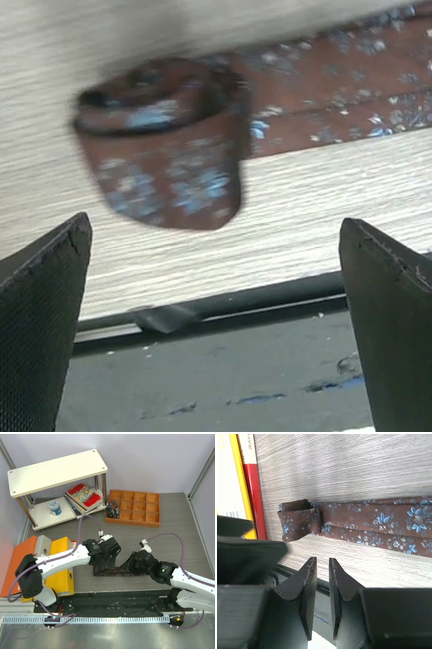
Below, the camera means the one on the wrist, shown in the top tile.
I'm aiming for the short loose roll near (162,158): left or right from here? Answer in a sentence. Aligning the TCP with the short loose roll near (162,158) requires a shift to the left.
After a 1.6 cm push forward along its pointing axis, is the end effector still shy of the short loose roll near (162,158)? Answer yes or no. yes
